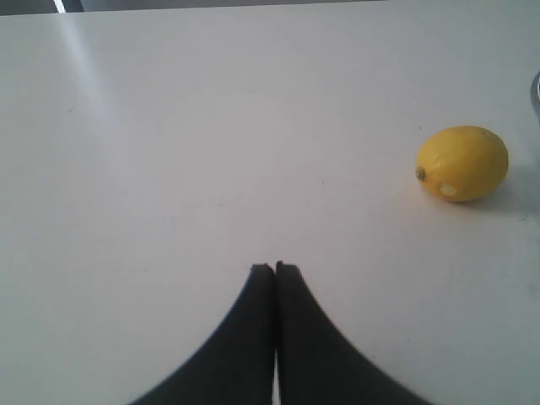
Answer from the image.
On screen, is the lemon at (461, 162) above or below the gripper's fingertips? above
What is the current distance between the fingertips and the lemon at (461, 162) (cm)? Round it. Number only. 22
